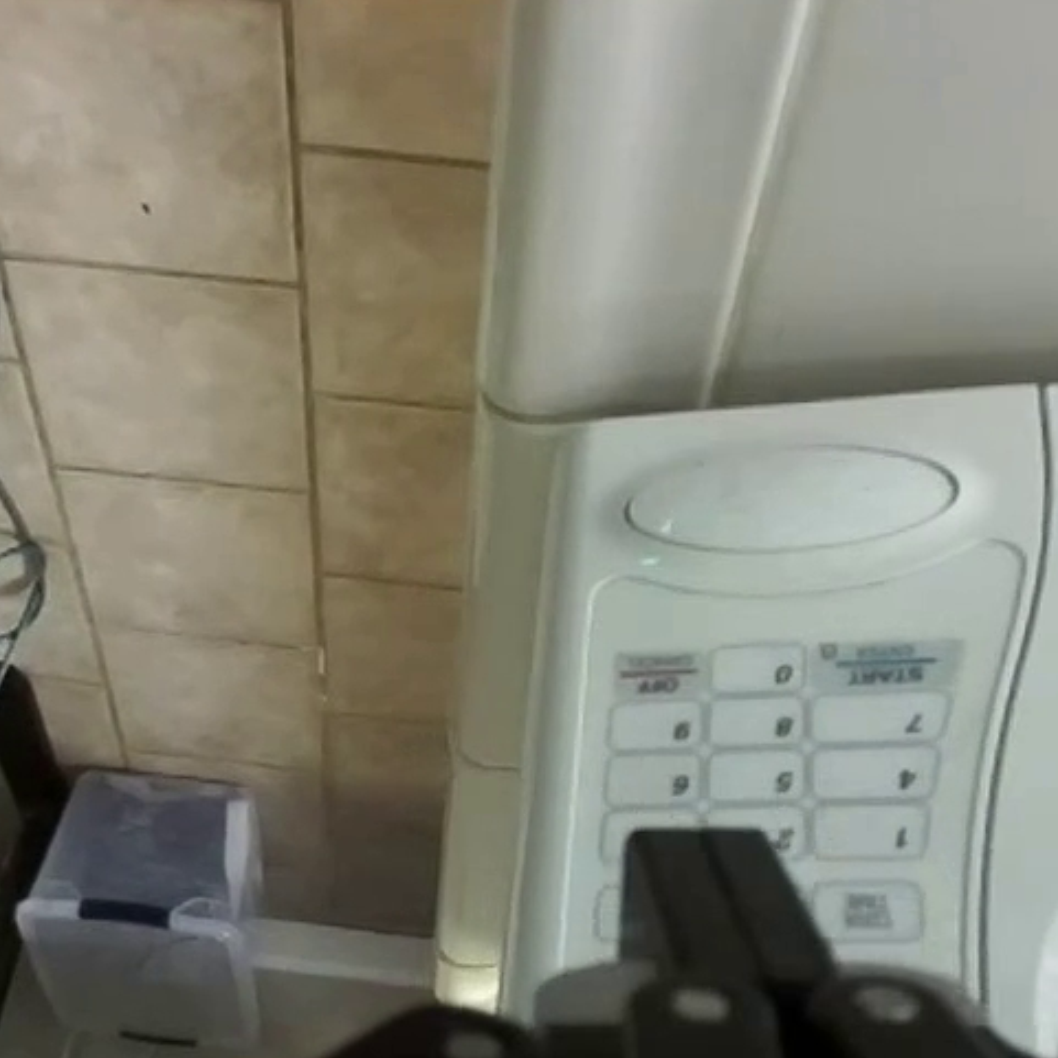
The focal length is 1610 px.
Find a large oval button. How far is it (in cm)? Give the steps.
Position in the image: (777, 500)
Opposite edges: (625, 507), (954, 490)
Apparent size = √((954 − 625)² + (507 − 490)²) = 329 px
True size ≈ 6.4 cm
Depth = focal length × true size / apparent size = 1610 × 6.4 / 329 = 31.3 cm
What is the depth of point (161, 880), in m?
2.344
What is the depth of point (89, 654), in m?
2.179
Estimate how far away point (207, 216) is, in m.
1.509
